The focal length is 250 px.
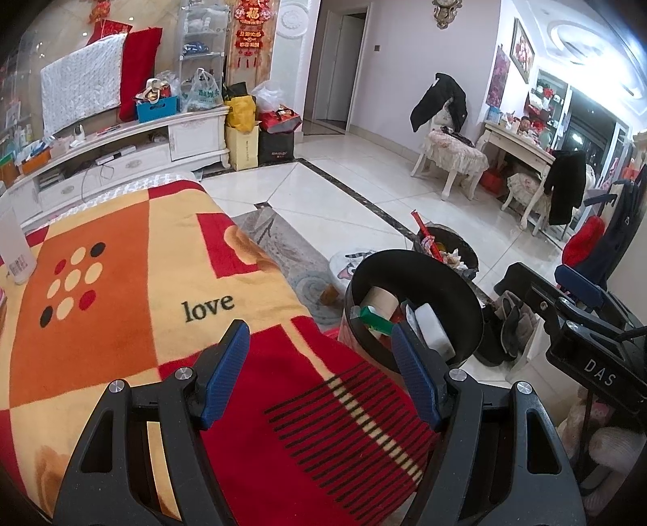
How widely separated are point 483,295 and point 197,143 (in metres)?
1.965

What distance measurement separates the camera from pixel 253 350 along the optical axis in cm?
20.7

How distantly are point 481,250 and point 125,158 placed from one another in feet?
7.843

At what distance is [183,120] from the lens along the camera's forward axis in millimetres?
1232

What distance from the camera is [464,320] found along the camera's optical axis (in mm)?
333

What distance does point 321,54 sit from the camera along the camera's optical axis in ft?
9.464

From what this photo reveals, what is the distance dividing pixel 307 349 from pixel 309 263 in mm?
821

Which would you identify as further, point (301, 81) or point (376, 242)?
point (301, 81)

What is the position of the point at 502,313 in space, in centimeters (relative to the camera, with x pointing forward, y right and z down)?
(84.6, 77.6, 21.0)

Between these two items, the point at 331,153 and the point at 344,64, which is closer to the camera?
the point at 331,153

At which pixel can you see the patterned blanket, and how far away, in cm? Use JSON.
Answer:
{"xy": [121, 283], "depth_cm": 22.7}

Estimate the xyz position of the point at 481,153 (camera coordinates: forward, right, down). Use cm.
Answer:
(163.2, 135.7, -93.1)

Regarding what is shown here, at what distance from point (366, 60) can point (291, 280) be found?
125.28 inches

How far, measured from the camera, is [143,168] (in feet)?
4.174

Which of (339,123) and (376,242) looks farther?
(339,123)

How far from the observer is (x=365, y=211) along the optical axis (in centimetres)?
145.2

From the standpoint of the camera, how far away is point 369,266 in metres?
0.359

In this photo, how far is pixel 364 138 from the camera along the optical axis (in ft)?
9.786
